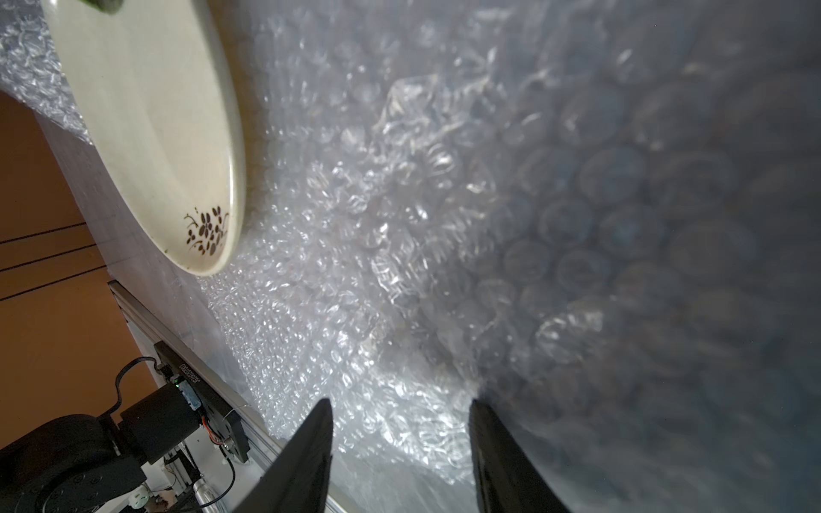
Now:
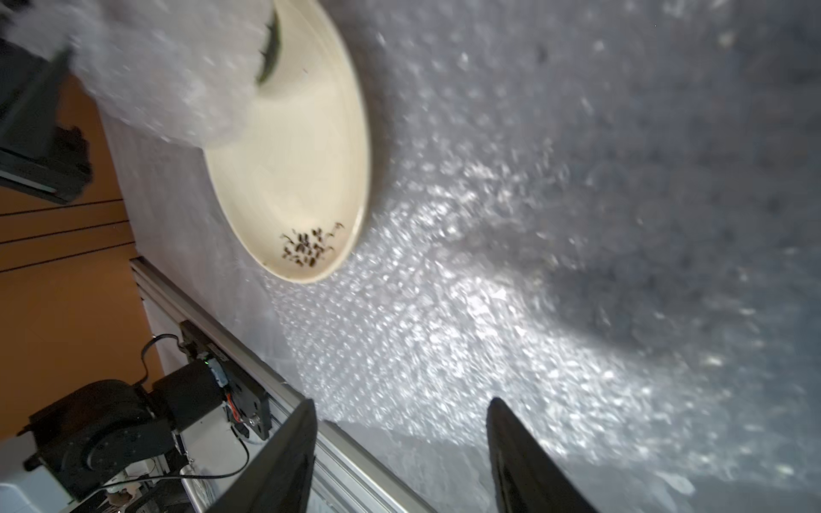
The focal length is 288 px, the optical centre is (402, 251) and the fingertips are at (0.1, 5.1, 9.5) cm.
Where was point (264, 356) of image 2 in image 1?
[225, 377]
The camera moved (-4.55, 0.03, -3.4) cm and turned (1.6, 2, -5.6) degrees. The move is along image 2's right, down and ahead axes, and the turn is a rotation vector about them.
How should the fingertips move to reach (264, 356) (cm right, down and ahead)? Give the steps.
Match in image 1: (225, 377)
Lens distortion: small
Without the rotation = (225, 377) rotated by (-1.6, -2, 5.6) degrees = (196, 371)
Parallax in x = 196 − 264 = -68 px
Pixels from centre = 196 − 402 = -206 px
Depth = (focal length × move right − pixels from centre × move ahead) / parallax = (288 × (-4.55) − (-206) × (-3.4)) / (-68) = (-1310.4 − 700.4) / (-68) = -2010.8 / (-68) = 29.6 cm
Right of the camera ≈ -14.2 cm
Down from the camera ≈ 10.1 cm
From the fingertips = (right, down, depth) − fingertips = (-14.2, 10.1, 29.6) − (0.1, 5.1, 9.5) = (-14.3, 5.0, 20.1) cm
Would the fingertips close on that exact spot? no
